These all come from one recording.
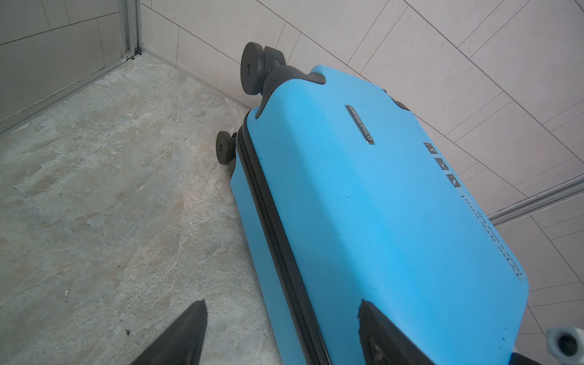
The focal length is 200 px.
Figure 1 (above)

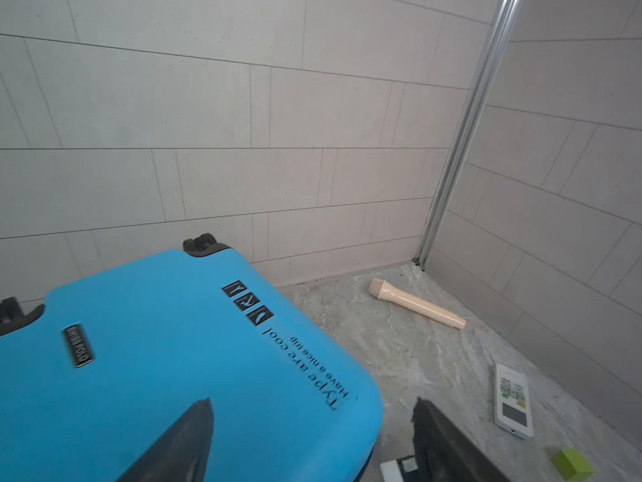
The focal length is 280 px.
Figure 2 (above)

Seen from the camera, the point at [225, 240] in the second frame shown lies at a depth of 610 mm.
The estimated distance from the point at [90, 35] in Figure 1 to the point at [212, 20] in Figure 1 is 223 mm.
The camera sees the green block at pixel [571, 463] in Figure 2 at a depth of 406 mm.
